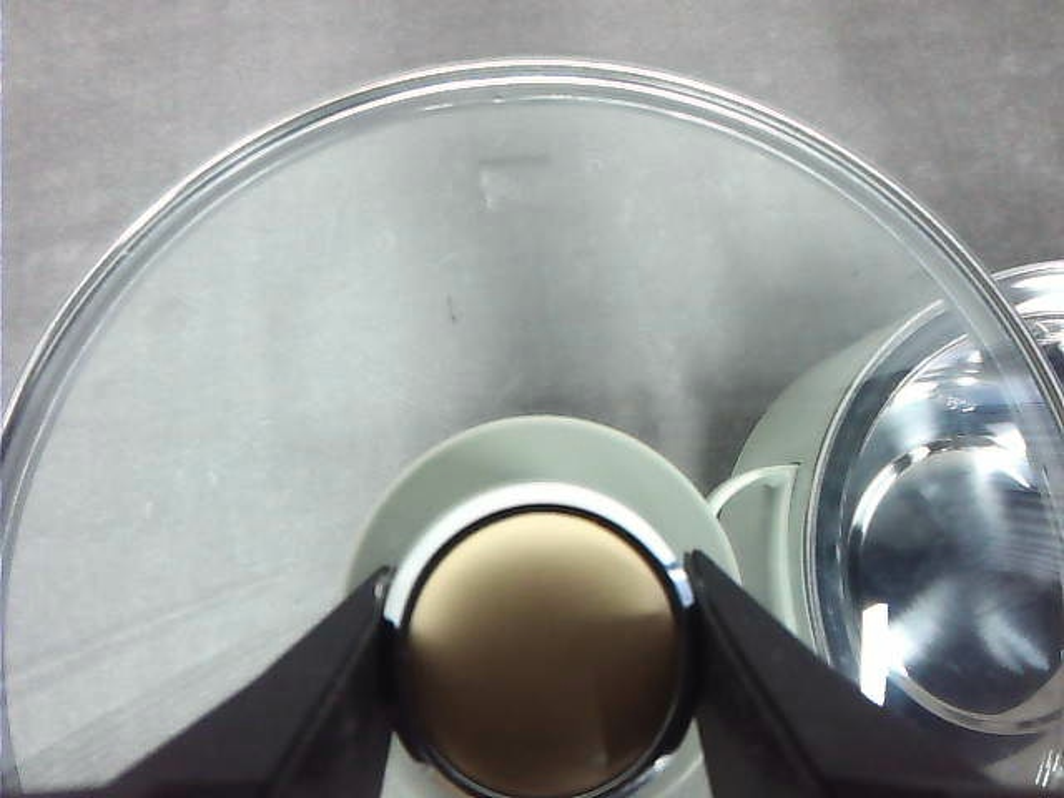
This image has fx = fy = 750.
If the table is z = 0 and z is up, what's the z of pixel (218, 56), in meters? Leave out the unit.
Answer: 0.000
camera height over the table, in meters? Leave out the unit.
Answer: 0.406
